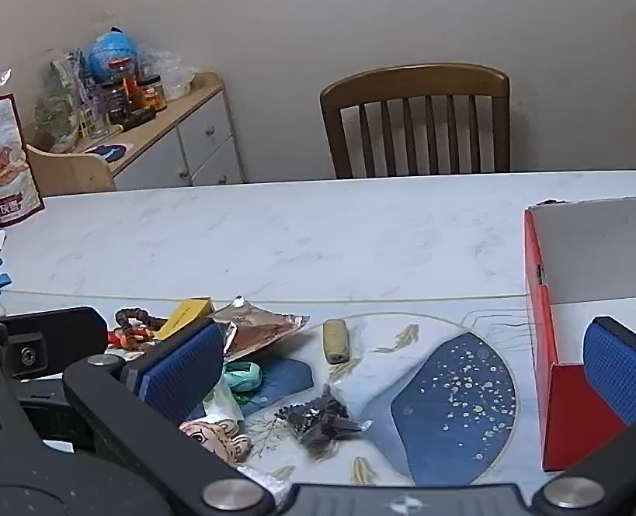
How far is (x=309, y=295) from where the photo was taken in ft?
2.091

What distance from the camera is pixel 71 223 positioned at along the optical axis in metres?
0.934

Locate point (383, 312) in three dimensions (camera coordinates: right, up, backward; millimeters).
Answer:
(65, -55, -585)

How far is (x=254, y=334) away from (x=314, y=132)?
1.097 meters

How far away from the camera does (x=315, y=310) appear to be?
612mm

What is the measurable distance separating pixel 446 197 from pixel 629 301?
1.046 feet

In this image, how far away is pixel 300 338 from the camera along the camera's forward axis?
22.59 inches

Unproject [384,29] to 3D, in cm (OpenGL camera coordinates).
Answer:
(15.6, 56.7, -136.4)

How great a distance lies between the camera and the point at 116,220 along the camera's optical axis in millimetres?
911

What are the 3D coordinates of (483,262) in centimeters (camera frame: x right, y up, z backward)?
(18.1, -0.7, -62.5)

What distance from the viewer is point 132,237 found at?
0.841 metres

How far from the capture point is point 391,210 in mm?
769

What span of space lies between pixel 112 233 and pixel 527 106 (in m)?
1.059

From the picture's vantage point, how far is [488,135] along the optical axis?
1360 millimetres

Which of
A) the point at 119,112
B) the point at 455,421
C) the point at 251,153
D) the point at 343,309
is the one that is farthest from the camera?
the point at 251,153

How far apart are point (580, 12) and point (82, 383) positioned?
145.8cm

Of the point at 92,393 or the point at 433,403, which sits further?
the point at 433,403

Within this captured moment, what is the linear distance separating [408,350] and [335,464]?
0.143 metres

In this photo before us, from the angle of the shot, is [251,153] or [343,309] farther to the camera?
[251,153]

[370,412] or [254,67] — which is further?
[254,67]

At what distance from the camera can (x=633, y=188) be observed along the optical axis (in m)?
0.691

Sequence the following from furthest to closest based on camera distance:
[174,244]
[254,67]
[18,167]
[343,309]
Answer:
[254,67] → [18,167] → [174,244] → [343,309]

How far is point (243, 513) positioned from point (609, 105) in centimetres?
153.7
